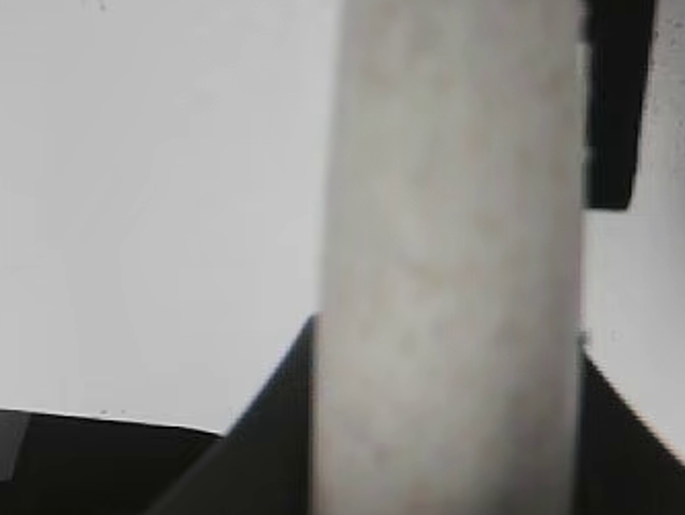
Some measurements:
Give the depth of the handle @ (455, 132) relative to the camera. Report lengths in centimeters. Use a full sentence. The handle @ (455, 132) has a depth from the camera of 6.4 cm.
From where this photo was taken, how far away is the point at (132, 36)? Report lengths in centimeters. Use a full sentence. From the look of it, the point at (132, 36) is 23.5 cm from the camera.
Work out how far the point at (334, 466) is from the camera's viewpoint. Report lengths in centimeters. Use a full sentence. In camera coordinates, the point at (334, 466) has a depth of 7.3 cm.
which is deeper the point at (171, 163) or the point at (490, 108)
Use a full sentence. Of the point at (171, 163) and the point at (490, 108), the one farther from the camera is the point at (171, 163).
